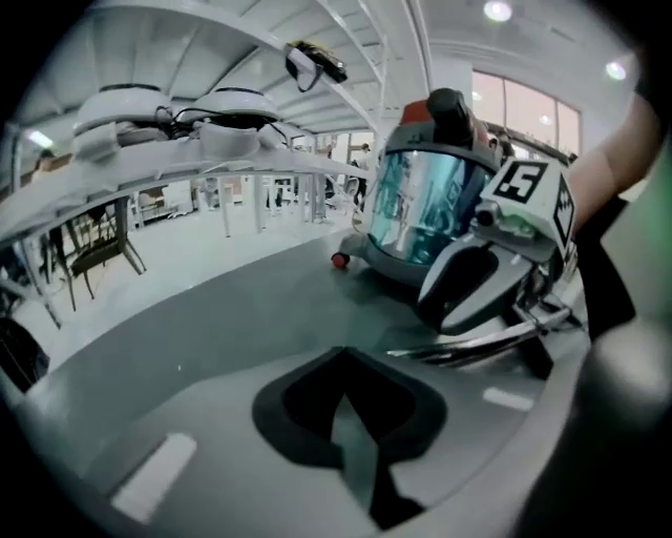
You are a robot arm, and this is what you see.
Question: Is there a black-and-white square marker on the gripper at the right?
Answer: Yes, a black-and-white square marker is on it.

Question: Seen from the camera, which is farther off, the spot at column 298, row 348 or the spot at column 223, row 305?
Answer: The spot at column 223, row 305.

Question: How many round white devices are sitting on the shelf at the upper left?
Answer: Two

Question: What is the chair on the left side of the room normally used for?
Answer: Sitting on

Question: What's the depth to the teal dust bin at pixel column 421, row 205 (cm)?
Answer: 26.5 cm.

Question: Please report how much more distance separates the camera from the spot at column 311, row 183 than from the spot at column 313, row 265. Report lengths in cm.
Answer: 93.0 cm.

Question: From this vantage point, how far off is the spot at column 426, row 339 (cm)?
Answer: 24.2 cm.

